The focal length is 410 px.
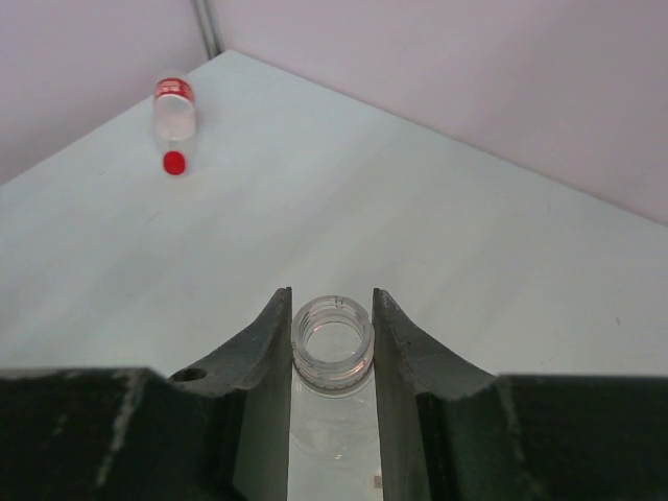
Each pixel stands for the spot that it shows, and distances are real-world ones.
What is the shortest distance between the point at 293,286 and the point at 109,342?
21.6 cm

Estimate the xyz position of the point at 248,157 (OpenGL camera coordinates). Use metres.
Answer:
(-0.139, 0.149, -0.631)

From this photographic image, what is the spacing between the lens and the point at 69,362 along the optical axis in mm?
441

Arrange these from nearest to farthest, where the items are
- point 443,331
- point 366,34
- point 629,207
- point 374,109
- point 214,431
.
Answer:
point 214,431
point 443,331
point 629,207
point 366,34
point 374,109

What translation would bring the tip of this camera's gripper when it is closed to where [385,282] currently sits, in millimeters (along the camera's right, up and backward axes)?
(58, -18, -342)

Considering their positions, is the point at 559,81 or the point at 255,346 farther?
the point at 559,81

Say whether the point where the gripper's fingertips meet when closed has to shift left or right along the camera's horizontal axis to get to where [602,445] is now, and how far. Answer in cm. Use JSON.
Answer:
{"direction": "right", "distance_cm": 2.1}

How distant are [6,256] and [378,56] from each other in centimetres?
59.4

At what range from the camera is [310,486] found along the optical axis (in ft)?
1.201

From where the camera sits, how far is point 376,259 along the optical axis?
511 mm

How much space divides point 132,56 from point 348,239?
55.0 centimetres

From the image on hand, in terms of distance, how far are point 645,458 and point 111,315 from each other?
533 mm

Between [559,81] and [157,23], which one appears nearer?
[559,81]

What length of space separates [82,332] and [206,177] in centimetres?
26.6

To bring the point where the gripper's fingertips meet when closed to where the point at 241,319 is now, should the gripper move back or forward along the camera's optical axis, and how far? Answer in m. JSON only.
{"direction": "forward", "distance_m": 0.317}

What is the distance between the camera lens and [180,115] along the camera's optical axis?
0.638 m

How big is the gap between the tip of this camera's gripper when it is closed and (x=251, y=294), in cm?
35.3

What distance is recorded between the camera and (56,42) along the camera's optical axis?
24.68 inches

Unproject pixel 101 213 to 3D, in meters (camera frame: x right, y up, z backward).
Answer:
(-0.333, 0.056, -0.570)

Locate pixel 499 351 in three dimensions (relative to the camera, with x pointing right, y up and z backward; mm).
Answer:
(173, -105, -436)

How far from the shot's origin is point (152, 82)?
785mm

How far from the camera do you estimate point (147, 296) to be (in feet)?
1.599

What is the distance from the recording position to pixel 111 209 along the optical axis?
57.5cm

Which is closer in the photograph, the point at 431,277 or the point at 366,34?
the point at 431,277

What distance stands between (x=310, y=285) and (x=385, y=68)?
376mm

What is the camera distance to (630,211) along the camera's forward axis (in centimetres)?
55.0

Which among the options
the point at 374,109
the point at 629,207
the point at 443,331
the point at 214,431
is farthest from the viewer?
the point at 374,109
